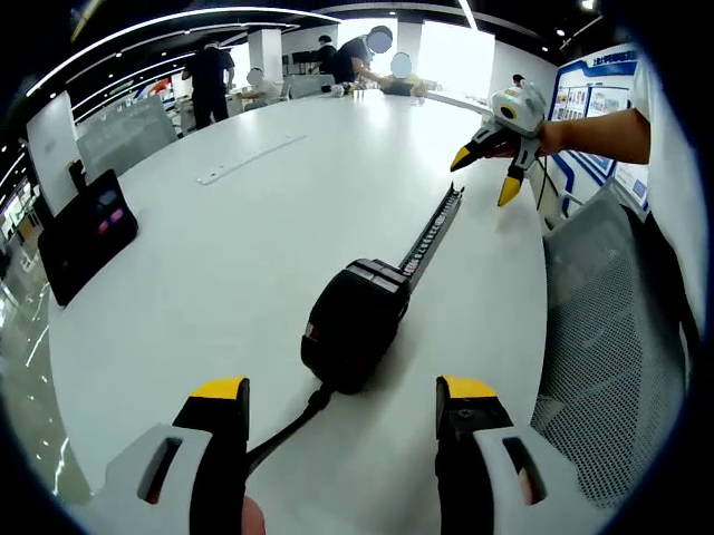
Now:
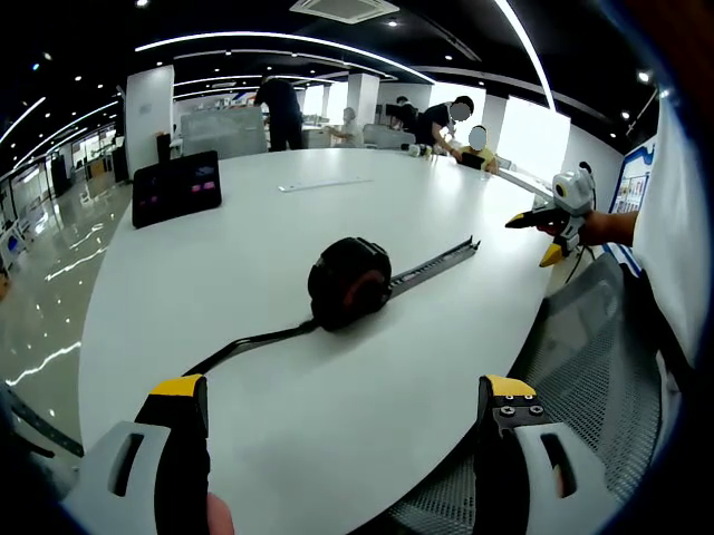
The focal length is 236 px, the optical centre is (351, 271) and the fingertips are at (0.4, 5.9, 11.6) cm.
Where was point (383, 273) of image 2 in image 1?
[403, 305]
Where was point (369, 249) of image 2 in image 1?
[383, 283]
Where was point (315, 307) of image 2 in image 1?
[320, 376]
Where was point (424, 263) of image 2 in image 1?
[419, 239]
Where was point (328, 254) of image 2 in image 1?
[321, 313]
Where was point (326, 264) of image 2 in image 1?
[321, 333]
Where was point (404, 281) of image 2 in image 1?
[408, 275]
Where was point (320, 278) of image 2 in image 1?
[319, 348]
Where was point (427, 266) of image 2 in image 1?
[424, 242]
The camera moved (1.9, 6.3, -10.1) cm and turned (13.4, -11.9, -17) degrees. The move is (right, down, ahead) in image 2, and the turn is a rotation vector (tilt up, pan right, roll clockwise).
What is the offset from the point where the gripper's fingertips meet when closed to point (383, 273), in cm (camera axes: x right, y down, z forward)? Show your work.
In image 1: (403, 305)
Lens distortion: small
With the camera's turn undone = (403, 305) rotated by (-13.4, 11.9, 17) degrees = (440, 393)
Parallax in y = 393 - 273 = 120 px
Pixels from centre = 393 - 271 = 122 px
Depth = (focal length * move down - pixels from centre * move ahead) / parallax = (236 * 6.3 - 122 * (-10.1)) / 120 = (1486.8 - (-1232.2)) / 120 = 2719 / 120 = 22.7 cm
Right of the camera = (x - centre x) * depth / focal length = (383 - 351) * 22.7 / 236 = 3.1 cm
Down from the camera = (y - centre y) * depth / focal length = (273 - 271) * 22.7 / 236 = 0.2 cm
From the fingertips = (right, down, depth) - fingertips = (3.1, 0.2, 22.7) - (0.4, 5.9, 11.6) = (2.7, -5.7, 11.1) cm
Between the fingers? no
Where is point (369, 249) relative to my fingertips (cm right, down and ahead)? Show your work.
In image 1: (383, 283)
Lens distortion: small
With the camera's turn undone = (383, 283) rotated by (-13.4, 11.9, 17) degrees = (423, 359)
Parallax in y = 359 - 249 = 110 px
Pixels from centre = 359 - 271 = 88 px
Depth = (focal length * move down - pixels from centre * move ahead) / parallax = (236 * 6.3 - 88 * (-10.1)) / 110 = (1486.8 - (-888.8)) / 110 = 2375.6 / 110 = 21.6 cm
Right of the camera = (x - centre x) * depth / focal length = (369 - 351) * 21.6 / 236 = 1.6 cm
Down from the camera = (y - centre y) * depth / focal length = (249 - 271) * 21.6 / 236 = -2.0 cm
From the fingertips = (right, down, depth) - fingertips = (1.6, -2.0, 21.6) - (0.4, 5.9, 11.6) = (1.2, -7.9, 10.0) cm
Between the fingers? no
